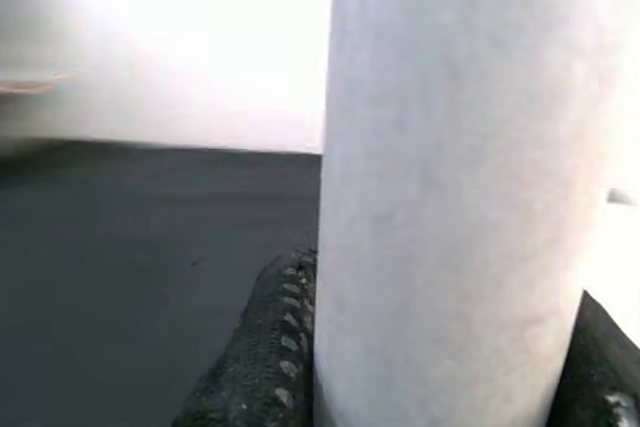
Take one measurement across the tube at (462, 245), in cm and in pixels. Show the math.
True size ≈ 3.1 cm
Edge pixels: (319, 237), (585, 253)
Size in pixels = sqrt((585 - 319)^2 + (253 - 237)^2) = 266 px
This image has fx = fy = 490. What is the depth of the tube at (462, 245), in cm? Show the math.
Depth = focal length * true size / size in pixels = 490 * 3.1 / 266 = 5.7 cm
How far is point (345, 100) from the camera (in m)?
0.06
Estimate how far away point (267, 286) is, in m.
0.07
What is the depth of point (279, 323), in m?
0.07
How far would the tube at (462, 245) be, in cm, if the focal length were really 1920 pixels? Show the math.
Depth = focal length * true size / size in pixels = 1920 * 3.1 / 266 = 22.4 cm
